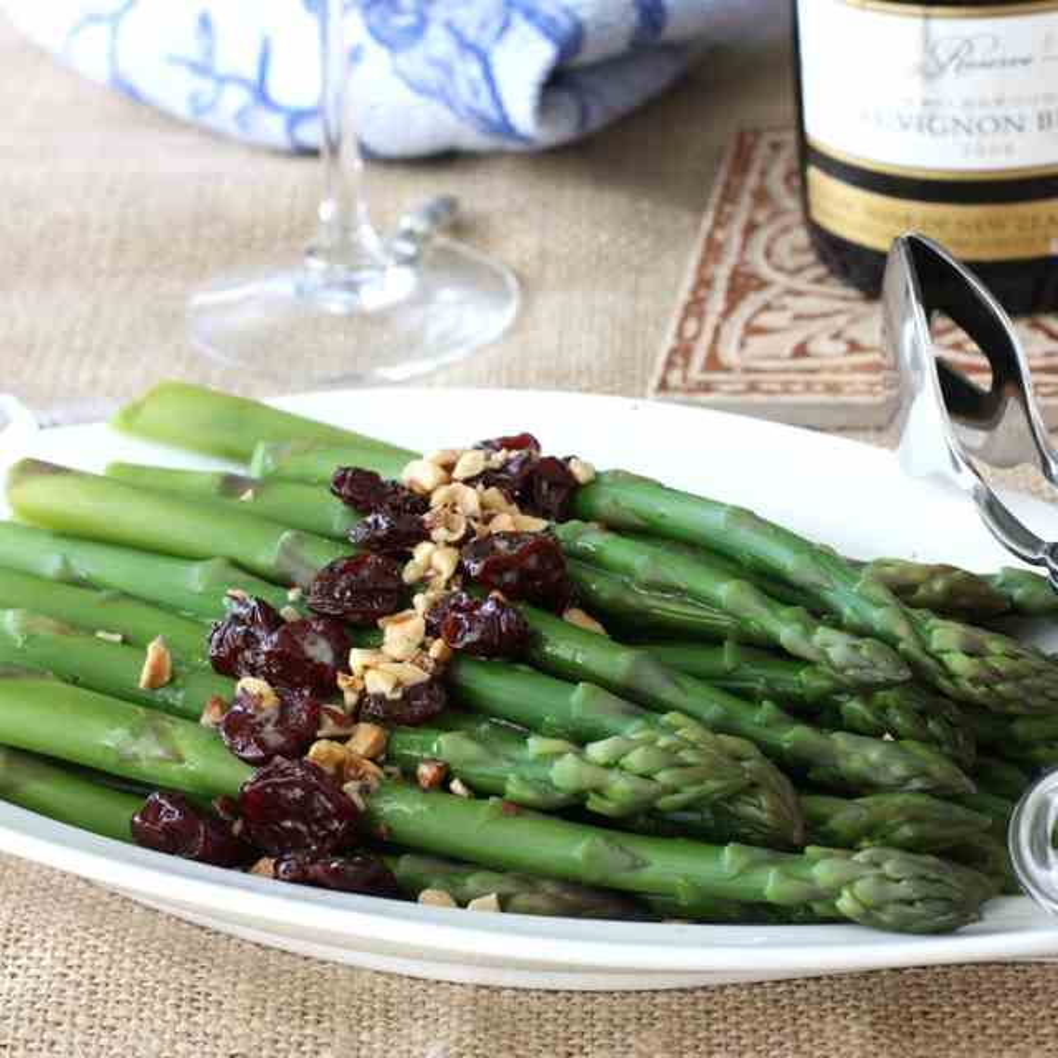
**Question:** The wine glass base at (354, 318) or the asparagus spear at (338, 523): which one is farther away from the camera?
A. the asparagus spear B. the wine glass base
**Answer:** B. the wine glass base

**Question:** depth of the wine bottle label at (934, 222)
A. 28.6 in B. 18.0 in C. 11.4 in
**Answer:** A. 28.6 in

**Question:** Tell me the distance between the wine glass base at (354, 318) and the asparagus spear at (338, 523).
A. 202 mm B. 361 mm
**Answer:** A. 202 mm

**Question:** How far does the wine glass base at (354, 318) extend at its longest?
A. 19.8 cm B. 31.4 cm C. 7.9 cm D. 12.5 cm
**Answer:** C. 7.9 cm

